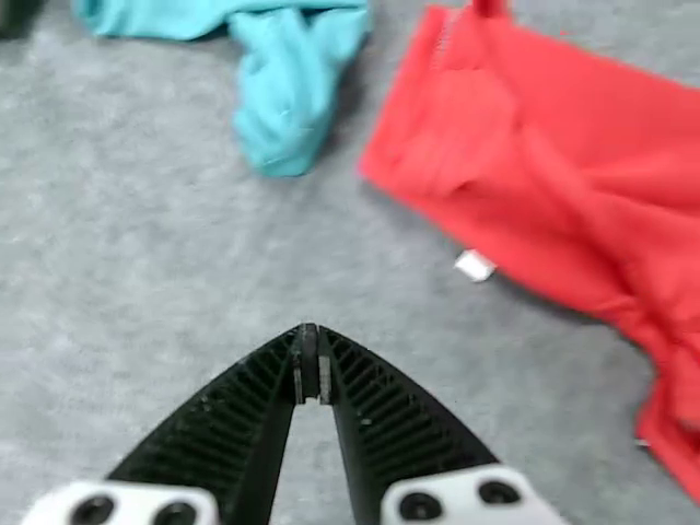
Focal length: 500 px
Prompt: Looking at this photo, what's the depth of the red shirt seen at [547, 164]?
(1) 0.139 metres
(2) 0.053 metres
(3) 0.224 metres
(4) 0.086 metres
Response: 3

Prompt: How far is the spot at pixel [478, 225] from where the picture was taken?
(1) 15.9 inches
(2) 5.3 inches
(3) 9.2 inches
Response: 3

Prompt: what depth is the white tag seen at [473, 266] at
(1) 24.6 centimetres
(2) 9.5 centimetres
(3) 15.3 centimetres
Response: 1

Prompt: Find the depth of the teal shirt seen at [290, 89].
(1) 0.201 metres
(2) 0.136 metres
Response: 1

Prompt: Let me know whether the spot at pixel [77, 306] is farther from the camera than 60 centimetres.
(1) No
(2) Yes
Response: 1

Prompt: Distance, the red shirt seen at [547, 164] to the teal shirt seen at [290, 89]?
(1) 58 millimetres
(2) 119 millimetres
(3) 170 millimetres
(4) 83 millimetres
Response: 2

